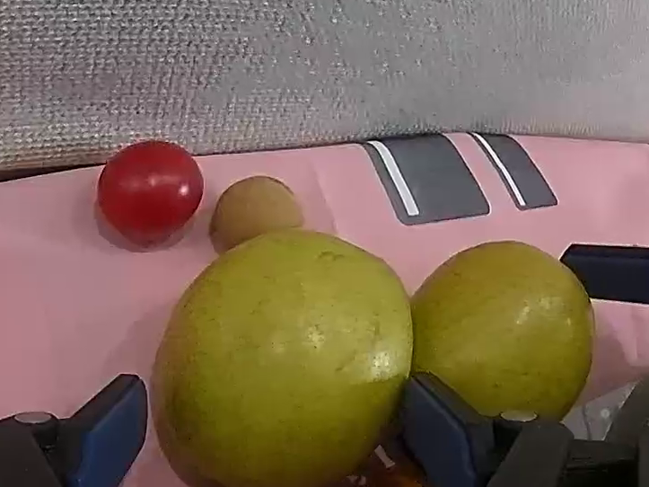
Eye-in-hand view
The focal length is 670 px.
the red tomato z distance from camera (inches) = 7.8
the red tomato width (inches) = 1.3
